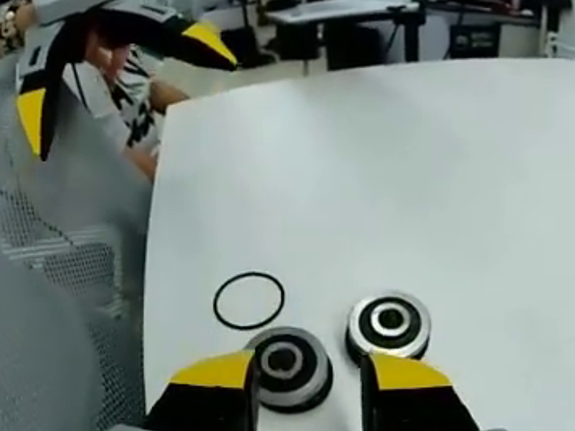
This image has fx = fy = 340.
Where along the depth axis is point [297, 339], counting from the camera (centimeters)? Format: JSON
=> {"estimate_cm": 15.6}
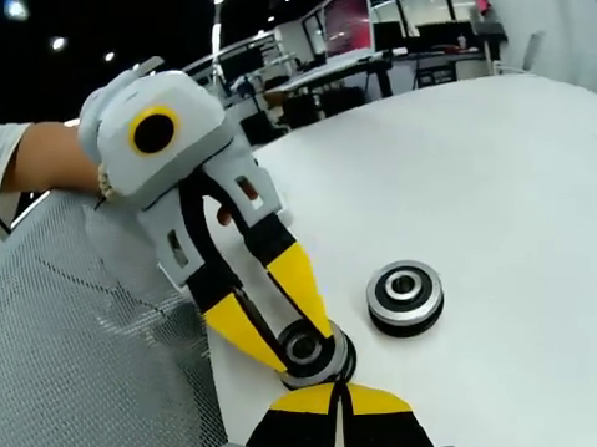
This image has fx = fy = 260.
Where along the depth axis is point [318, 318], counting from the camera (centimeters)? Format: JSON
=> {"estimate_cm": 12.0}
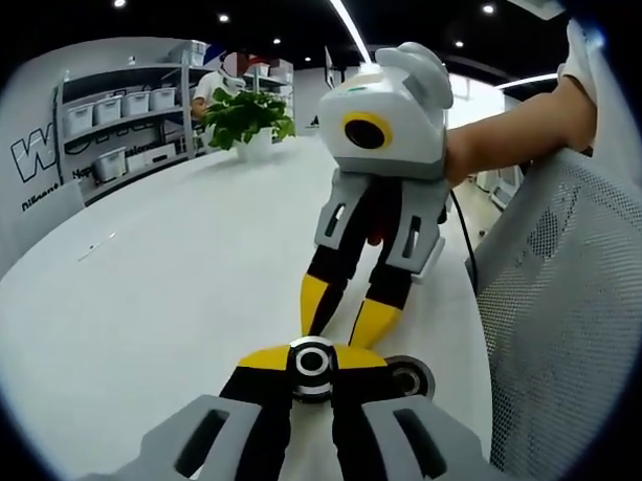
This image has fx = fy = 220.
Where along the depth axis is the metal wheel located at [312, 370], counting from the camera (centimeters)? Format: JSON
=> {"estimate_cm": 11.4}
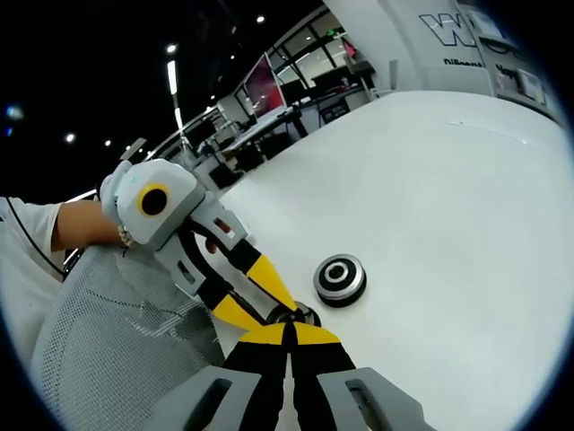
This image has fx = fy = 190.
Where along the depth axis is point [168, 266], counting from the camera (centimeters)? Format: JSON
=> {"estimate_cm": 14.4}
